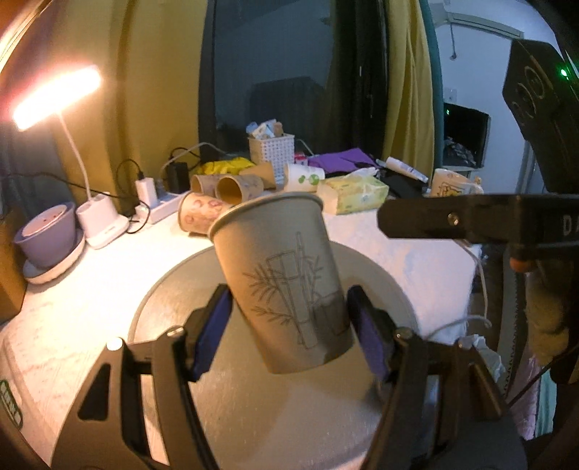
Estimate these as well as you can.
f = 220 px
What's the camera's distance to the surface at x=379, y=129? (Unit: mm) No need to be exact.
978
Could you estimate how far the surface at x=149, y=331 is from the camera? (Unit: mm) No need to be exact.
186
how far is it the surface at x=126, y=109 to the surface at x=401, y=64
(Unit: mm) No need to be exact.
1137
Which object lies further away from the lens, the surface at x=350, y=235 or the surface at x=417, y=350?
surface at x=350, y=235
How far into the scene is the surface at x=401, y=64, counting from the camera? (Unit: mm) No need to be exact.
736
